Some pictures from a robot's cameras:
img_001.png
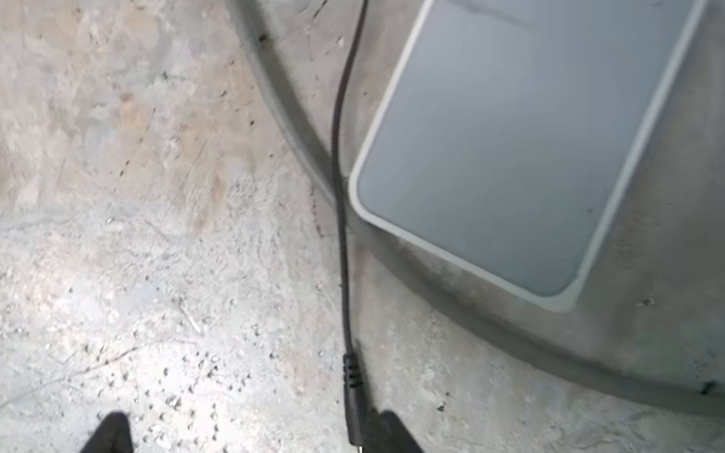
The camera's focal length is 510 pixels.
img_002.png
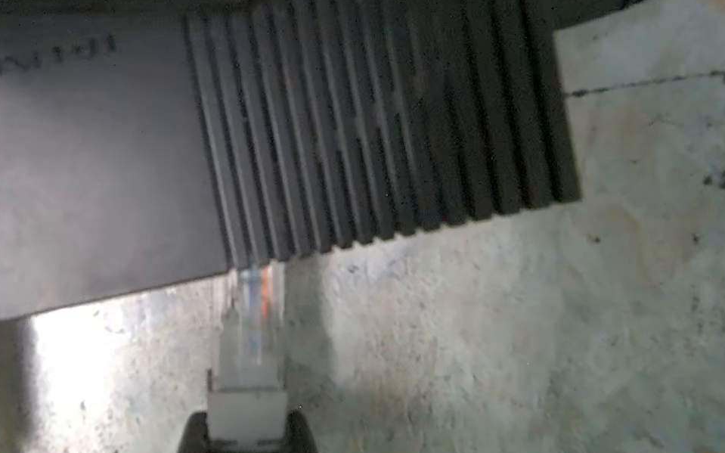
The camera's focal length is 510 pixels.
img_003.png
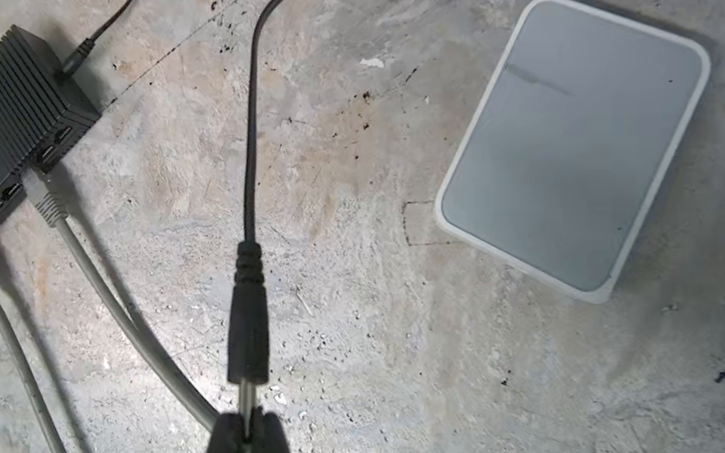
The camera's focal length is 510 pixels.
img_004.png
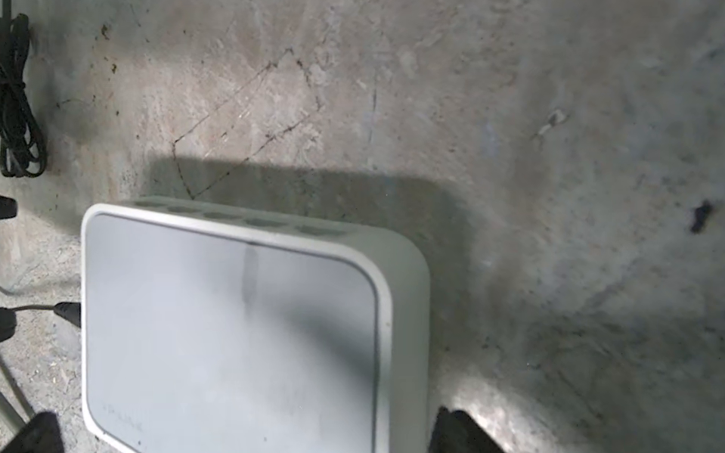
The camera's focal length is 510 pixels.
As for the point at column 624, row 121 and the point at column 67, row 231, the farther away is the point at column 67, row 231.
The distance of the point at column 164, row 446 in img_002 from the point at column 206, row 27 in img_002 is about 76 millimeters.
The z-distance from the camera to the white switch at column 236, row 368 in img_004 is 124 millimeters.
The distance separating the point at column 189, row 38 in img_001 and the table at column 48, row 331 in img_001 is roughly 120 millimeters.
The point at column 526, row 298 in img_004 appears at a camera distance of 117 millimeters.
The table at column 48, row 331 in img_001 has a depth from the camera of 184 millimeters.
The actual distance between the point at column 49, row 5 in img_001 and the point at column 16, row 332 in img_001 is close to 124 millimeters.
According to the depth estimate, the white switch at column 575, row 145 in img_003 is 227 millimeters from the camera.
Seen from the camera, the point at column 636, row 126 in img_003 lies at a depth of 226 millimeters.
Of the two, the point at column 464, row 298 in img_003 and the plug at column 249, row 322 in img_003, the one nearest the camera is the plug at column 249, row 322 in img_003.
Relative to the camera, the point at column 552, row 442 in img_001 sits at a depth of 188 millimeters.
